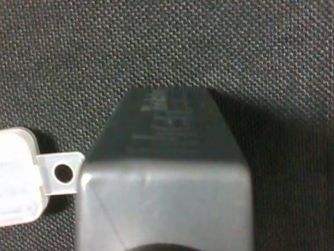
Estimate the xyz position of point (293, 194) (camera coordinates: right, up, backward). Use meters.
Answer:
(0.052, -0.028, -0.197)

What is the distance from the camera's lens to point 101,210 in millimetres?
92

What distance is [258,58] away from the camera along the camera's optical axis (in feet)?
0.612

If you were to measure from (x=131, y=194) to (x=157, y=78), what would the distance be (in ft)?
0.337

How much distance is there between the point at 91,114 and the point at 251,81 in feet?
0.212

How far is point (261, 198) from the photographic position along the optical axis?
197mm

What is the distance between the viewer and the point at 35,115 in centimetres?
19.2

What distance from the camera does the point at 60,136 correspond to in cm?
19.3

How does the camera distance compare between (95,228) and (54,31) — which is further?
(54,31)

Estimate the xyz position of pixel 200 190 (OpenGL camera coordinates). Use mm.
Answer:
(6, -12, -91)

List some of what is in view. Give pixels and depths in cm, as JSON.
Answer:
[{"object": "bottle", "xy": [162, 201], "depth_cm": 9.1}]

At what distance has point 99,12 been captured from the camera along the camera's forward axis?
18.4 cm

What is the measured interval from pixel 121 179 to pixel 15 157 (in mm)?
103

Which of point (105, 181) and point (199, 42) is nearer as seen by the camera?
point (105, 181)

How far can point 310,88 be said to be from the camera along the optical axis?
18.9cm

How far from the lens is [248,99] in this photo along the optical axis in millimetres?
190

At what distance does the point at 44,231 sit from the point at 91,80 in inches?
2.65
